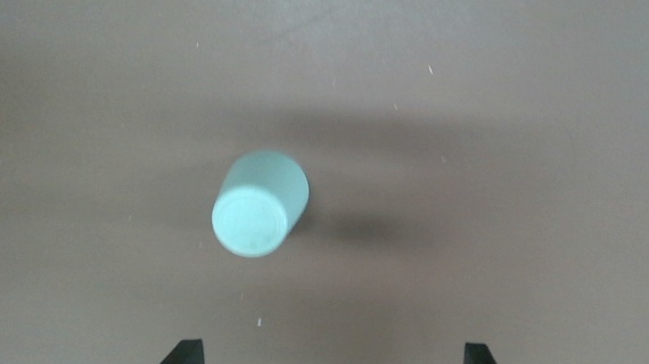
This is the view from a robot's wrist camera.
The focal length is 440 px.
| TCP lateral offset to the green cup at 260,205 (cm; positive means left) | +7 |
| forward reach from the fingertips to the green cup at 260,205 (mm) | 161 |
